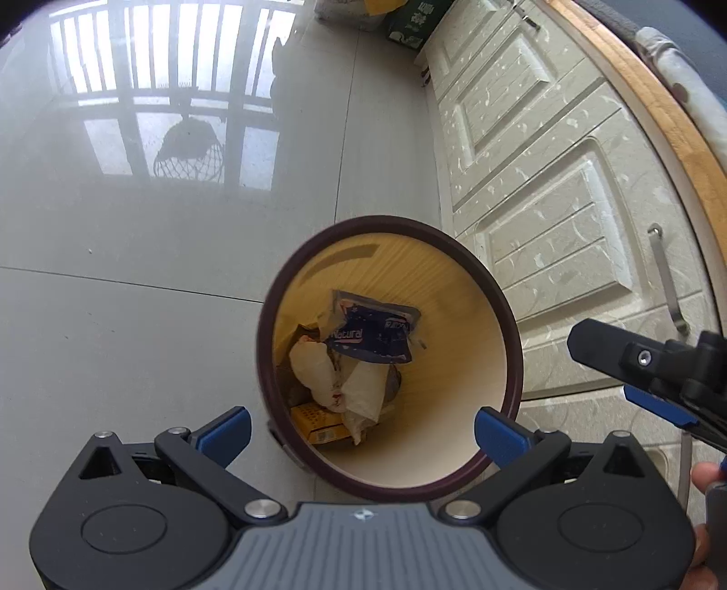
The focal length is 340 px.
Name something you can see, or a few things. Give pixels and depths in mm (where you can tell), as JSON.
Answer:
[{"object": "yellow carton", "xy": [318, 422], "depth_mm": 422}, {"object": "round waste bin", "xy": [391, 359], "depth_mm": 417}, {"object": "dark blue wrapper", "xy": [373, 334], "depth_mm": 414}, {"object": "cream panelled cabinet doors", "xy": [545, 204], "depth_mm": 366}, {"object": "glossy grey tiled floor", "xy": [136, 318], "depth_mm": 423}, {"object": "wood-edged counter", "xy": [659, 114]}]

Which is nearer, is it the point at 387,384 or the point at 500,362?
the point at 500,362

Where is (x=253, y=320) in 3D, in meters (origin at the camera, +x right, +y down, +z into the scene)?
(-0.163, -0.017, 0.489)

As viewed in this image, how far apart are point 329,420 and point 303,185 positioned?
0.420 meters

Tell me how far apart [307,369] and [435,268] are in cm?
18.4

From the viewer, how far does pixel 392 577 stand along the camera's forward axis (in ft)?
0.143

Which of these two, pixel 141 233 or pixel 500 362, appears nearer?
pixel 500 362

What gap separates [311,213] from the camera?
56.8 cm

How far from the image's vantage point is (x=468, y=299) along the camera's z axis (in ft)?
1.133

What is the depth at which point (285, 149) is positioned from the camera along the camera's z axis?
585 mm

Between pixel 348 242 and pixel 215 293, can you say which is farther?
pixel 215 293

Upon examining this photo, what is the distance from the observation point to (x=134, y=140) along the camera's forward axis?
0.474 meters

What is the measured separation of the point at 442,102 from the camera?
25.83 inches

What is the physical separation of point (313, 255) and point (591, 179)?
0.321 meters

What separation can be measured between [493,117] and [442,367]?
44.3 cm

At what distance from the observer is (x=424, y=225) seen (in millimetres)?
304

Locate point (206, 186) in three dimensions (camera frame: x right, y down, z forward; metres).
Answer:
(-0.276, -0.255, 0.510)

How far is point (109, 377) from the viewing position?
387mm
